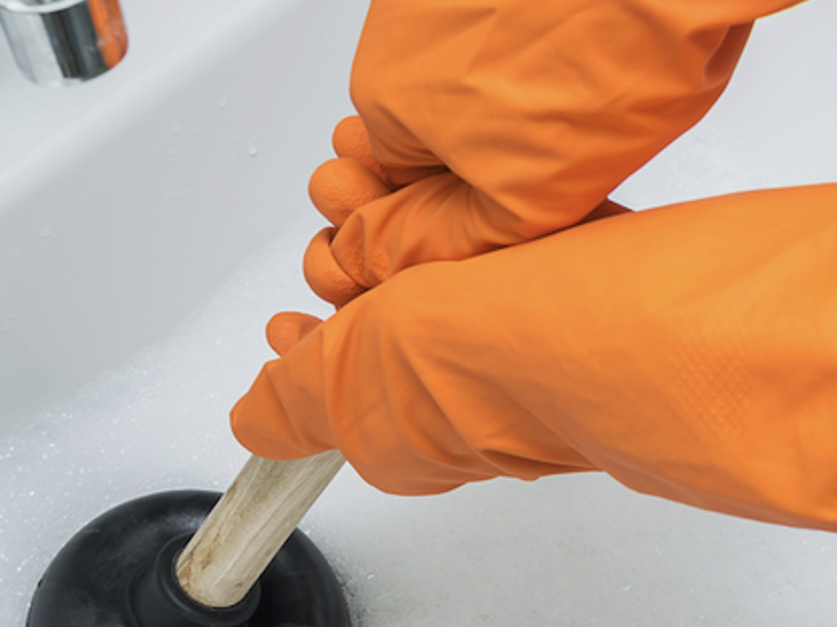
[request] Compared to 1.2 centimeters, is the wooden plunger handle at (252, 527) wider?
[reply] yes
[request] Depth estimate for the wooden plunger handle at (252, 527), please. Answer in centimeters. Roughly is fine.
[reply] ~75 centimeters
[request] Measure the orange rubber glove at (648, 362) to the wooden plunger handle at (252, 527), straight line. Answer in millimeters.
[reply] ~228 millimeters
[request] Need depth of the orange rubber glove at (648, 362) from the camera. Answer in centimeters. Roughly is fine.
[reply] ~57 centimeters
